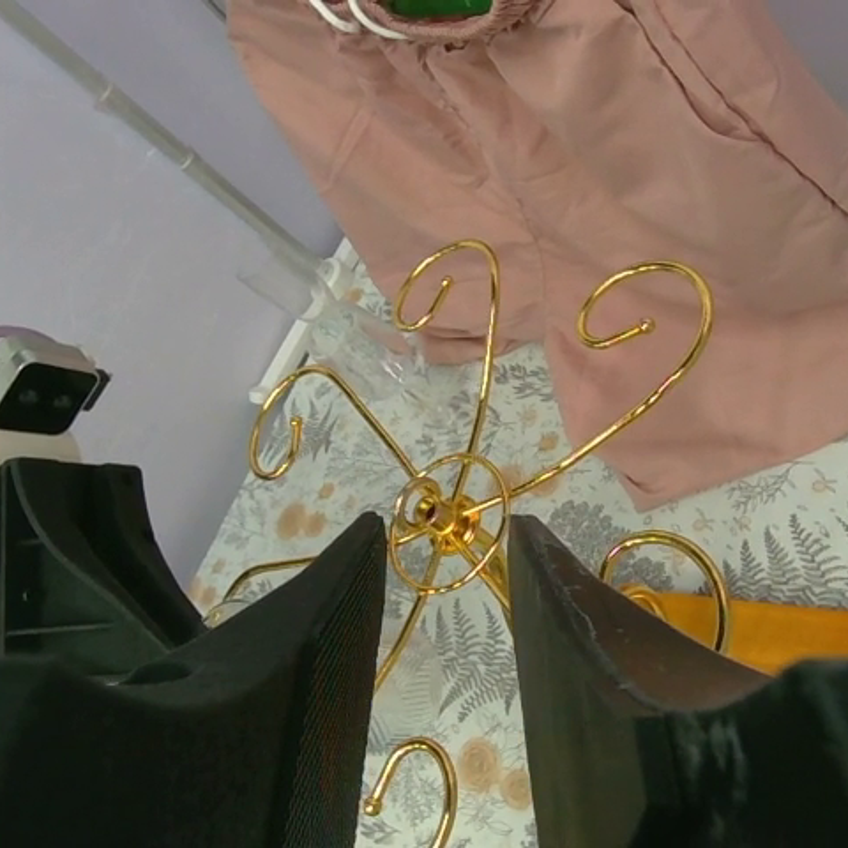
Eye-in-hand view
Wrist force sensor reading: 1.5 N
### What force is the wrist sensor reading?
1.5 N

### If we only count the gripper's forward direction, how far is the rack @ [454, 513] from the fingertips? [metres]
0.08 m

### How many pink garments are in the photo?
There is one pink garment.

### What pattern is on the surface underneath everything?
It has a printed pattern of ferns, leaves and flowers.

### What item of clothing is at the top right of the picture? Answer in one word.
Shorts

